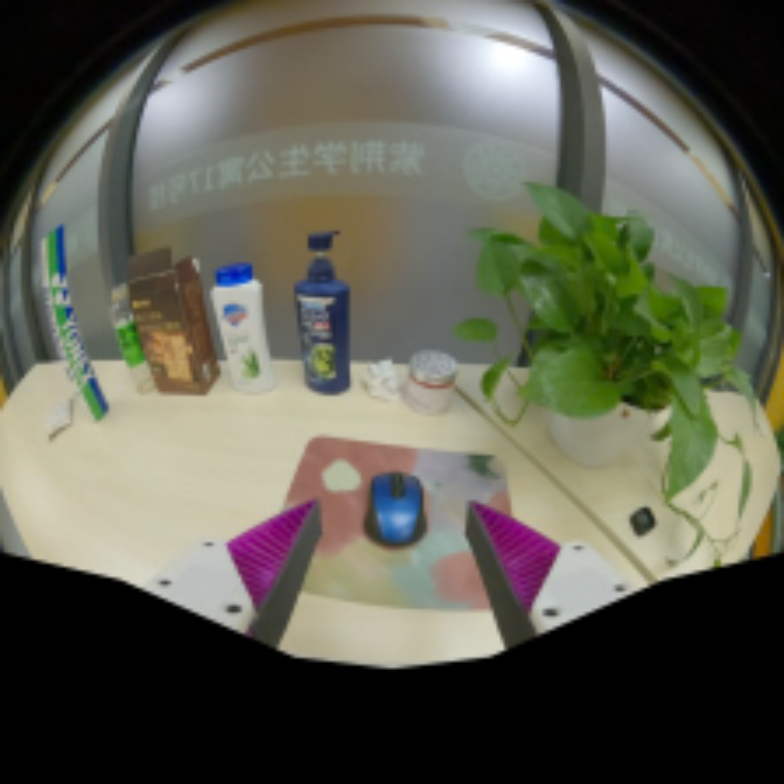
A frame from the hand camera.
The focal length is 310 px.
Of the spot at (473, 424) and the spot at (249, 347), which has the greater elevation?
the spot at (249, 347)
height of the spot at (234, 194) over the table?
31 cm
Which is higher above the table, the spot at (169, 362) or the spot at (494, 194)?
the spot at (494, 194)
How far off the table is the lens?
30 cm
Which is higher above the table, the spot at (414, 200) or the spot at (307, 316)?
the spot at (414, 200)
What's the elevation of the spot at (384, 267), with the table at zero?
15 cm
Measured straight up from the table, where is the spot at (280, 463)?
0 cm
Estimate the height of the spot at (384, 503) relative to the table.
4 cm
